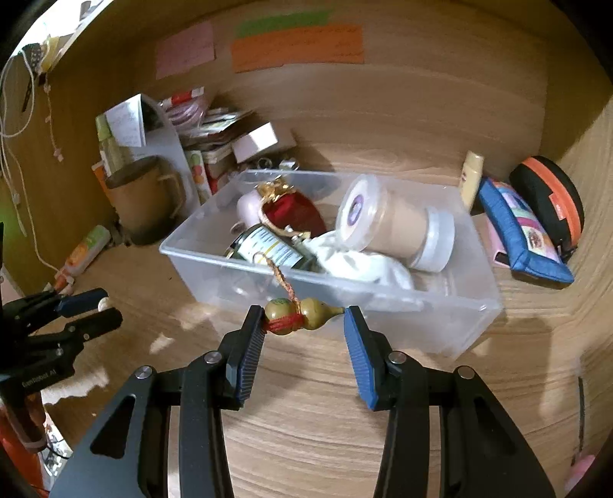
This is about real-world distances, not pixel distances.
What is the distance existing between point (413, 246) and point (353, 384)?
12.2cm

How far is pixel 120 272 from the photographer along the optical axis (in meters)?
0.265

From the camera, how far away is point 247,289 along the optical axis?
171 mm

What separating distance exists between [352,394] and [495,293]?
121 mm

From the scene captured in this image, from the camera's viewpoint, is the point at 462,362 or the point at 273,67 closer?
the point at 462,362

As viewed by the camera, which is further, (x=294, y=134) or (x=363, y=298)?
(x=294, y=134)

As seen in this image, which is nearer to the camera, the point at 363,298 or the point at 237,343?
the point at 237,343

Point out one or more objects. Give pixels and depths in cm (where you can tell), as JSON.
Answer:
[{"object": "gourd charm", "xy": [301, 317], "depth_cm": 11.1}, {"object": "clear bin", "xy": [452, 307]}]

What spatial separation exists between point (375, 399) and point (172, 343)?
19.6cm

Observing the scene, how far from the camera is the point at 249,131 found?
35.8 cm

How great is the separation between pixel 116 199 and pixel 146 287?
13.8 cm

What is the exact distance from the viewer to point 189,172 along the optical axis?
0.297 meters

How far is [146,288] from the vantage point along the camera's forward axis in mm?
242

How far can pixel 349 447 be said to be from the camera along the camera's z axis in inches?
4.63

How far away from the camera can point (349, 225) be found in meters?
0.201

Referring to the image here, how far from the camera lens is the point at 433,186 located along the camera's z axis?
22.2 cm

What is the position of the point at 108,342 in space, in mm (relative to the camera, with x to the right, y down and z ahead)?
(-213, 96, 181)

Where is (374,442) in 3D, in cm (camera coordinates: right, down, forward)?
(4.9, 12.8, 11.8)
